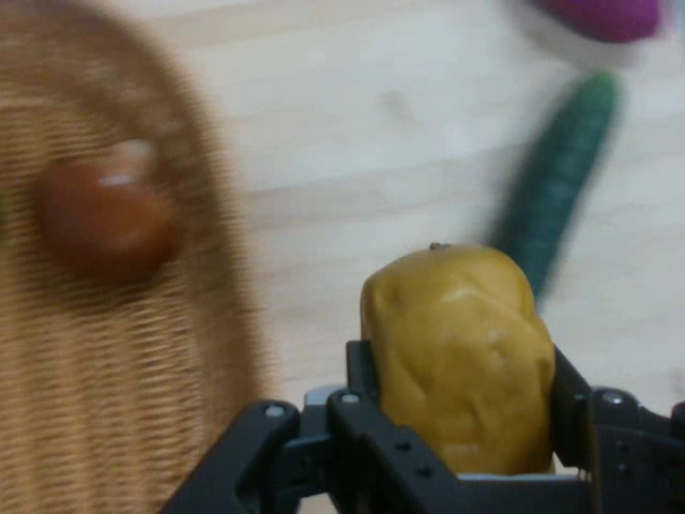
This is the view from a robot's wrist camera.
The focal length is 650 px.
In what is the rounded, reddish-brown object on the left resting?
In a woven basket
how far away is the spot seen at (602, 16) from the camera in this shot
around 0.387 m
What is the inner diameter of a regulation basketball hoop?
A regulation basketball hoop has an inner diameter of approximately 46 centimetres (18 inches).
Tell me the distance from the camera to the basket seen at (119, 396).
around 0.344 m
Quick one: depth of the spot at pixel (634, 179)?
around 0.389 m
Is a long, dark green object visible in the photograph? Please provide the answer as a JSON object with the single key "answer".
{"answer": "yes"}
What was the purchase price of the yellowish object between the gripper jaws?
The photograph cannot show this.
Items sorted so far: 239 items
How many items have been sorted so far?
239 items
